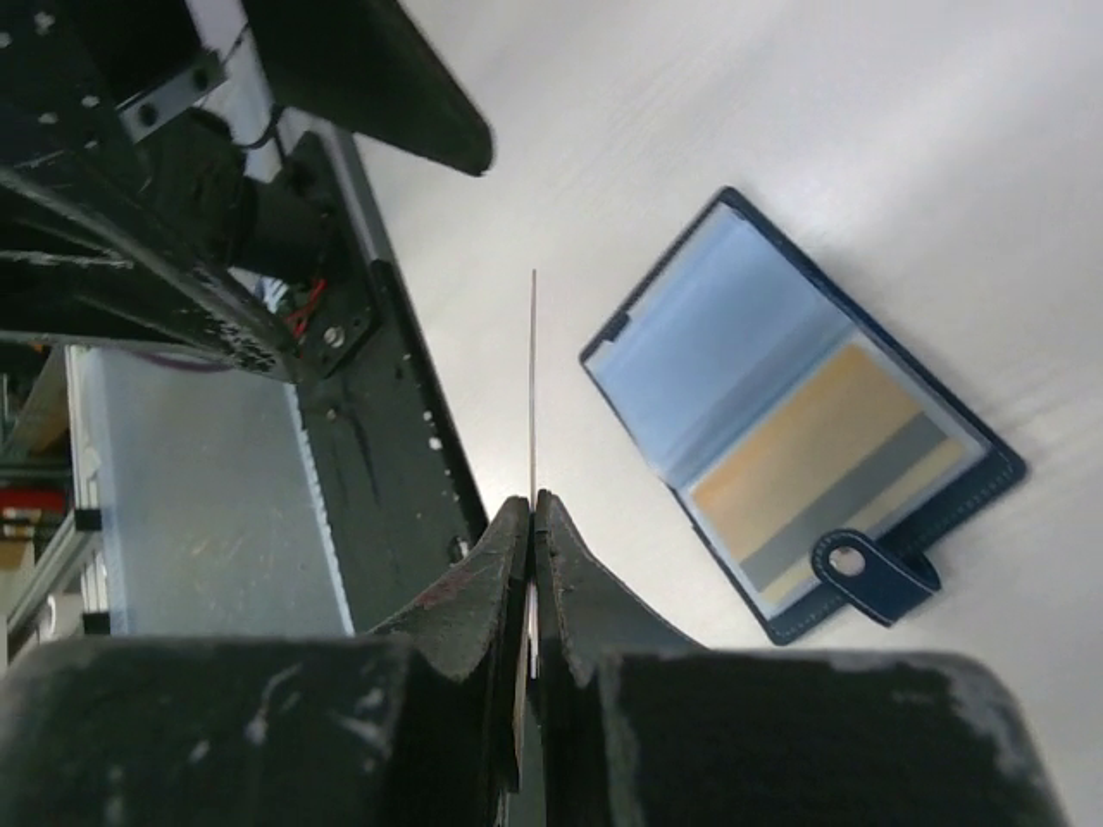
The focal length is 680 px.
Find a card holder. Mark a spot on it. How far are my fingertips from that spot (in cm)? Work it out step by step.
Where the fingertips would meet: pixel (534, 511), depth ≈ 14.9 cm
Card holder: pixel (817, 457), depth ≈ 24.4 cm
Forward = object depth - fingertip depth = 24.4 - 14.9 = 9.5 cm
Right of the fingertips ≈ 10.0 cm
Down from the fingertips ≈ -0.6 cm
Straight-line distance = sqrt(forward^2 + right^2 + down^2) = sqrt(9.5^2 + 10.0^2 + (-0.6)^2) = 13.8 cm
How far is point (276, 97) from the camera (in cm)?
20.0
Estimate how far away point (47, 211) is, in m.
0.129
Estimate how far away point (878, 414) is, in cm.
23.3
